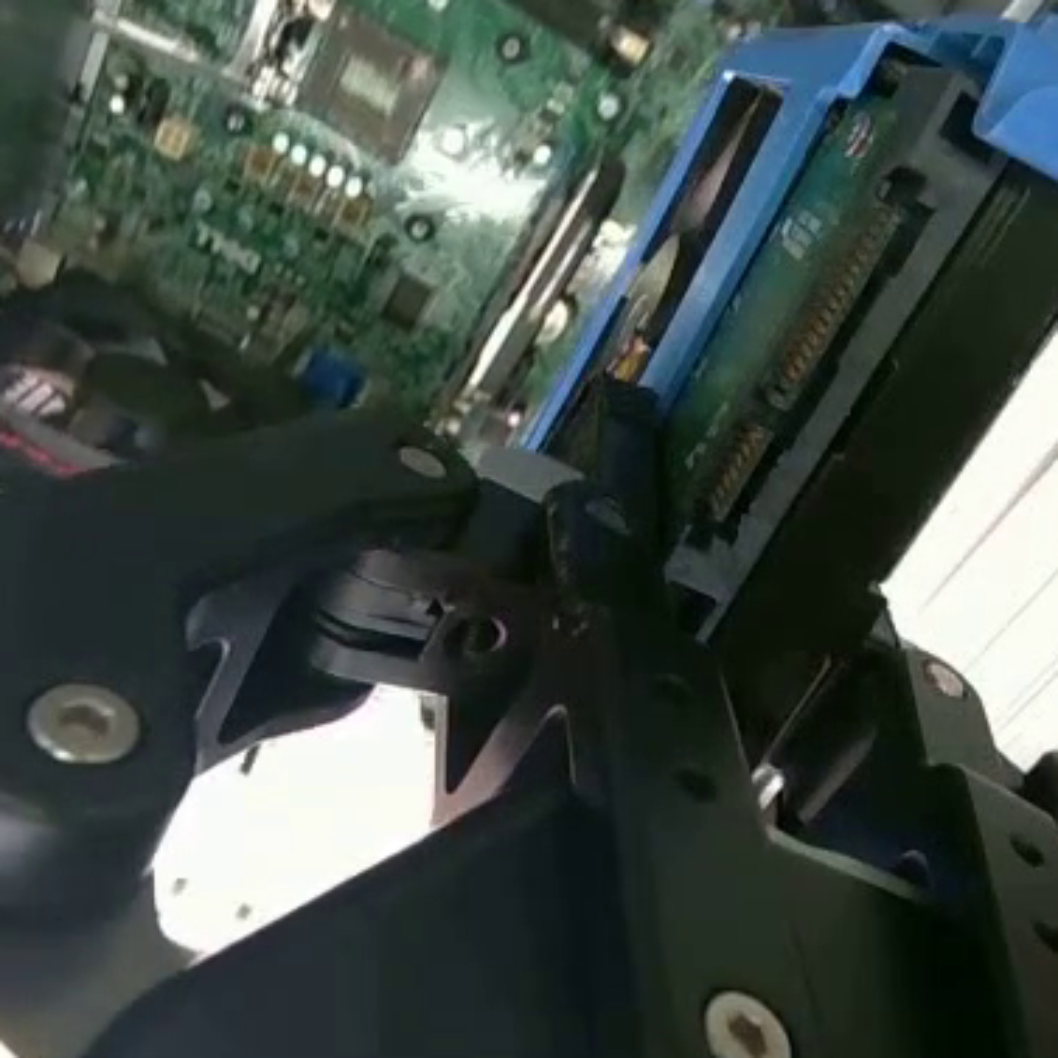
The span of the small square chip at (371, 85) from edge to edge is 4.0 cm.
